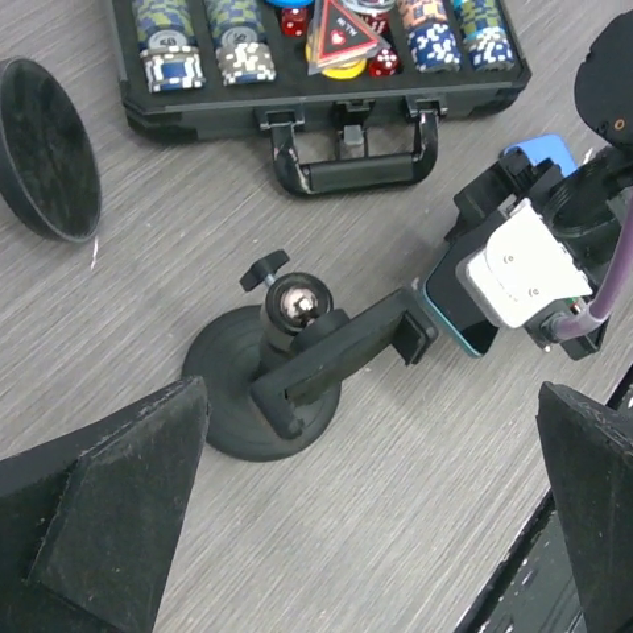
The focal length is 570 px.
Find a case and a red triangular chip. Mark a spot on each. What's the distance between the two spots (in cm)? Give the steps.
Case: pixel (311, 102), depth ≈ 42.8 cm
Red triangular chip: pixel (346, 38), depth ≈ 44.8 cm
Gap in the image plane ≈ 6.3 cm
Depth gap = 44.8 − 42.8 = 2.0 cm
Total distance = √(gap in the image plane² + depth gap²) = √(6.3² + 2.0²) = 6.6 cm
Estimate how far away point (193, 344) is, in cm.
39.7
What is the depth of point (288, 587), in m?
0.385
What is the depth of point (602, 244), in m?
0.324
